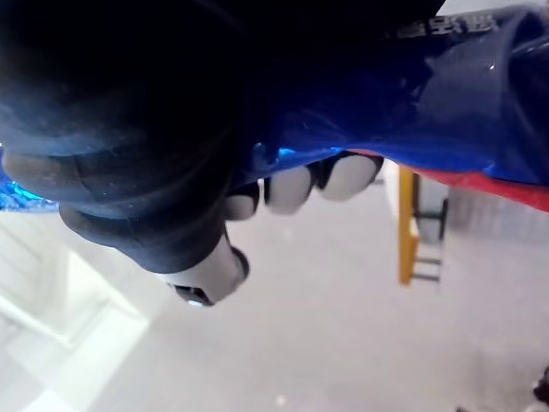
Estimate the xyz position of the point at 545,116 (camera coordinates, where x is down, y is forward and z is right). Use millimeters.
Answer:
(-22, 72, 66)

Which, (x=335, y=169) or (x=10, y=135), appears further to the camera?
(x=335, y=169)

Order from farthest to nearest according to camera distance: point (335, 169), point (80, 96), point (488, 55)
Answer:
point (335, 169), point (488, 55), point (80, 96)

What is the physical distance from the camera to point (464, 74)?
7.3 cm

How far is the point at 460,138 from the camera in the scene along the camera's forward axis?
75 mm

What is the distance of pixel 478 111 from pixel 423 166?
0.057 feet

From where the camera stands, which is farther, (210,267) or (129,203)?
(210,267)

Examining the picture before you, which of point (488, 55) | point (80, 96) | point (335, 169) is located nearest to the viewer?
point (80, 96)

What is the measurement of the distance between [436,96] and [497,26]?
2.2 cm

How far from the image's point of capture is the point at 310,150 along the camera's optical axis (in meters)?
0.079

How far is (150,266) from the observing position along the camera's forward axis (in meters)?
0.076

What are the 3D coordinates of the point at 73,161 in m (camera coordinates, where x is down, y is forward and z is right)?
(-0.009, 0.053, -0.039)

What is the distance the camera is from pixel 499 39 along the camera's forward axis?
0.071m

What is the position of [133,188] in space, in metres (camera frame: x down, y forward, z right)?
(-0.004, 0.060, -0.030)

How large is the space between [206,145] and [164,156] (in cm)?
1.2

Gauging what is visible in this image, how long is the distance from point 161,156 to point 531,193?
0.303ft

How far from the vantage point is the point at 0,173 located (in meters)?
0.104

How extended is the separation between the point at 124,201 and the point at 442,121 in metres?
0.079

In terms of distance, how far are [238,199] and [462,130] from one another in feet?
0.218

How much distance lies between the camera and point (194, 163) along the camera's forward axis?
6.6 cm

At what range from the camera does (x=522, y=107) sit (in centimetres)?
7.2

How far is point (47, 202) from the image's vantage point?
10.3cm

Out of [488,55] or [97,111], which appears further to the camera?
[488,55]
